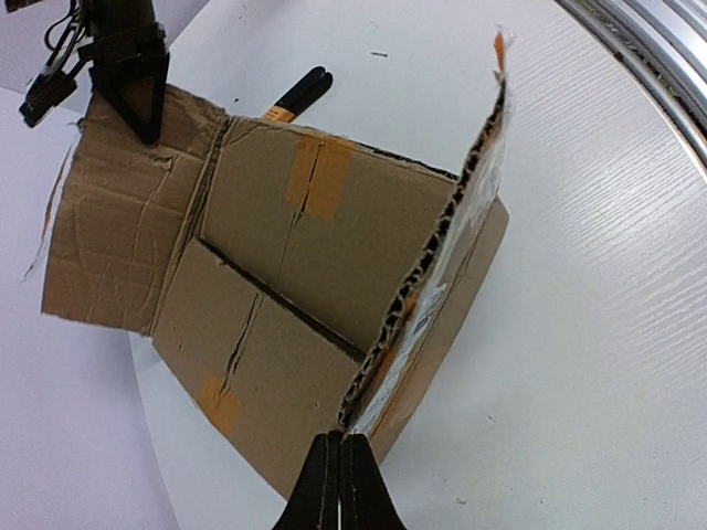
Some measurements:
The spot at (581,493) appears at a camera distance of 18.9 cm.
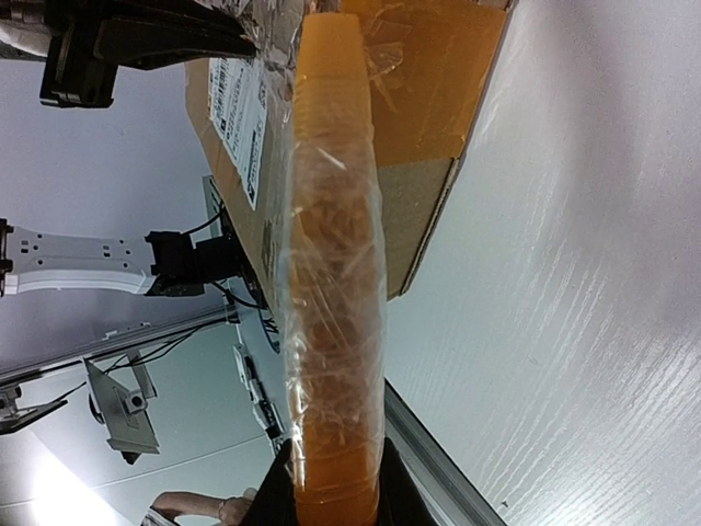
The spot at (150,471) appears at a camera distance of 138.9 cm.
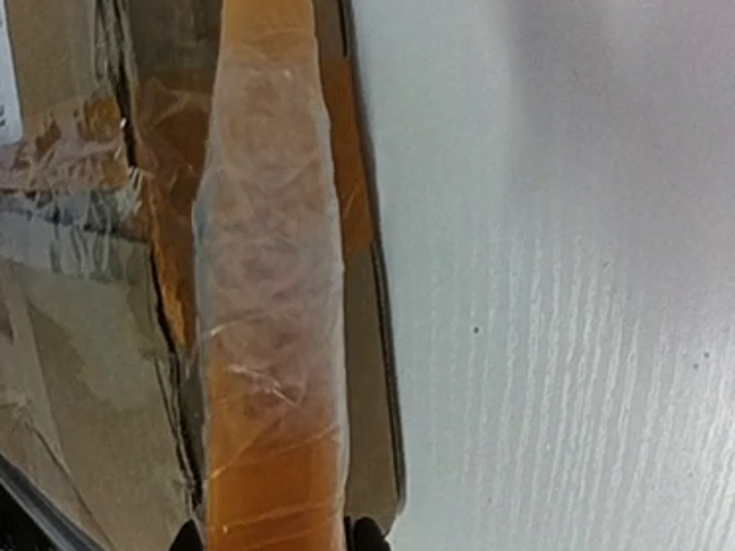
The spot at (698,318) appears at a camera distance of 14.2 cm.
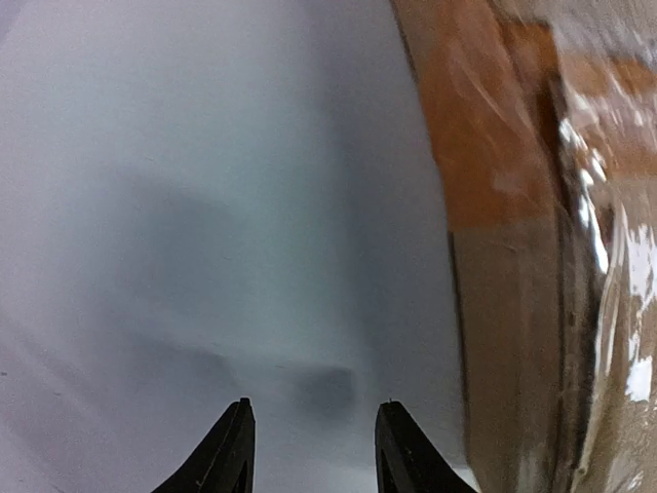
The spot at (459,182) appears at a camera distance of 11.1 cm.
